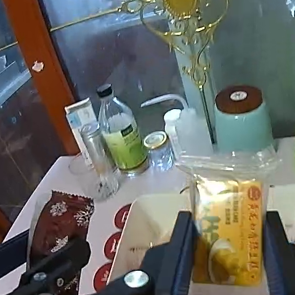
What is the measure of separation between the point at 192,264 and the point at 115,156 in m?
0.54

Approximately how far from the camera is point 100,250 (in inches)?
20.94

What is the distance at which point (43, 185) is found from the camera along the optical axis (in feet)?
2.48

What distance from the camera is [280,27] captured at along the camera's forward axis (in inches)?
20.10

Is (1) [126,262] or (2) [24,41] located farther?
(2) [24,41]

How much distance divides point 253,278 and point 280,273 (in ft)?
0.09

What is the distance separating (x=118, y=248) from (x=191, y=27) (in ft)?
1.35

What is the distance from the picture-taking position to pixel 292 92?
58.5 centimetres

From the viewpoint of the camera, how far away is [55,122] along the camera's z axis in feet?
2.50

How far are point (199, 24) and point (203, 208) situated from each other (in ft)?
1.67

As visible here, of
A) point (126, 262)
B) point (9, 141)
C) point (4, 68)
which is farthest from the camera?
point (9, 141)

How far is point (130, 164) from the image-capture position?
2.127 feet

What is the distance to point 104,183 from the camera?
65.0 cm

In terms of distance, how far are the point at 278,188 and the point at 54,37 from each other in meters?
0.55

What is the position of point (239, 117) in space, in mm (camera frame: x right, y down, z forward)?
(157, -51, 510)

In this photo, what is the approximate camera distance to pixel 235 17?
525 millimetres

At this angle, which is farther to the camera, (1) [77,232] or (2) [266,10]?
(2) [266,10]

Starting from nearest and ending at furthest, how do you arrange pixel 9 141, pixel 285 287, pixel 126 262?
pixel 285 287
pixel 126 262
pixel 9 141

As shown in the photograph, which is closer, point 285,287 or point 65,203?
point 285,287

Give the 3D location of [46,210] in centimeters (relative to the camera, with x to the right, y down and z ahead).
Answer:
(-6.7, 4.0, 19.2)

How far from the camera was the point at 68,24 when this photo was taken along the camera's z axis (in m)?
0.62

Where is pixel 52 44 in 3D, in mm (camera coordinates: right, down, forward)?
(-223, -224, 650)

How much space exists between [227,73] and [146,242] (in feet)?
1.19
